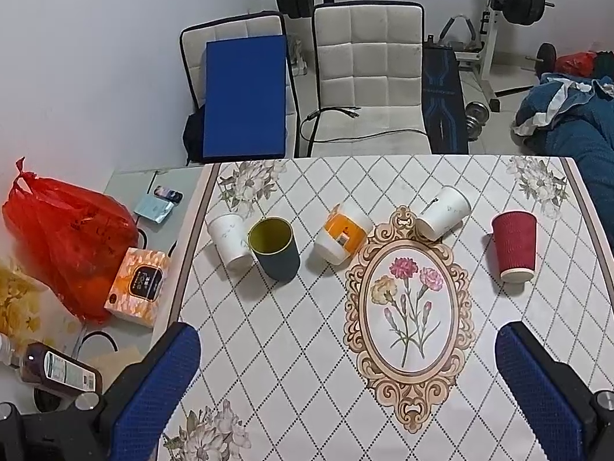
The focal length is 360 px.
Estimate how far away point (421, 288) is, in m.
0.588
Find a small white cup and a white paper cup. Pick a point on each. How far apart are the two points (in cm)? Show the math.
Small white cup: at (228, 238), depth ≈ 59.4 cm
White paper cup: at (443, 212), depth ≈ 60.8 cm
Gap in the image plane ≈ 37.4 cm
Depth gap = 60.8 - 59.4 = 1.4 cm
Total distance = √(gap in the image plane² + depth gap²) = √(37.4² + 1.4²) = 37.4 cm
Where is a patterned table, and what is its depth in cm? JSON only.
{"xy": [286, 383], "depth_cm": 50.4}
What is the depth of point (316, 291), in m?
0.596
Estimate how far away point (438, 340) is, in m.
0.533
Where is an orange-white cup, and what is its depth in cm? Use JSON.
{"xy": [342, 232], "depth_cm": 58.3}
